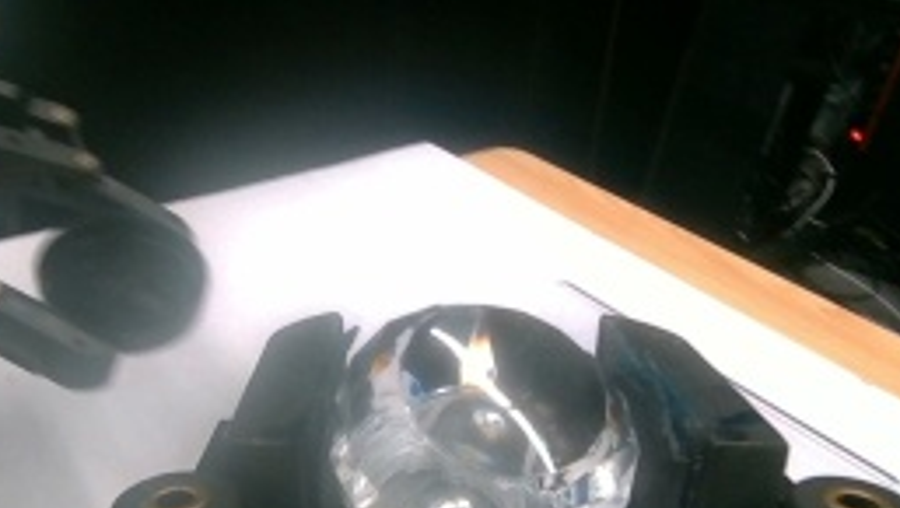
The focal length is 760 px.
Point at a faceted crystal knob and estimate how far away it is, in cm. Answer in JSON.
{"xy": [485, 443], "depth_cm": 8.9}
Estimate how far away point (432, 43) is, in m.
1.178
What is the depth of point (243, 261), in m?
0.485
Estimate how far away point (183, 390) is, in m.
0.381
